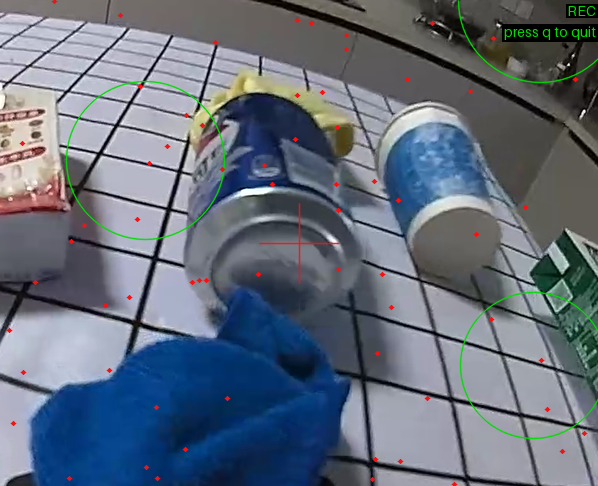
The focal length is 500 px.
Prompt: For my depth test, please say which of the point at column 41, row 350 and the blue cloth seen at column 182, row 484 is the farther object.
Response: point at column 41, row 350

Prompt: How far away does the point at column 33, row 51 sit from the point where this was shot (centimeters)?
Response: 35.4

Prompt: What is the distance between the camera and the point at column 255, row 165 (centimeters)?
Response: 17.4

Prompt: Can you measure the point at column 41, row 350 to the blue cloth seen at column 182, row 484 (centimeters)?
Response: 10.4

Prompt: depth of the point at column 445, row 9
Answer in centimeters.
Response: 173.7

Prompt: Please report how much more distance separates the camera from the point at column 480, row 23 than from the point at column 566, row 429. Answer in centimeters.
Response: 171.7

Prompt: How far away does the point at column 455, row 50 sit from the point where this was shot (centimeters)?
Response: 165.8

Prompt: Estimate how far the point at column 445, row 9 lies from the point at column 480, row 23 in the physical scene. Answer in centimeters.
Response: 30.8

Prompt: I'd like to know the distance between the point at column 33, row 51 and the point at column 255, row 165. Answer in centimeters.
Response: 30.1

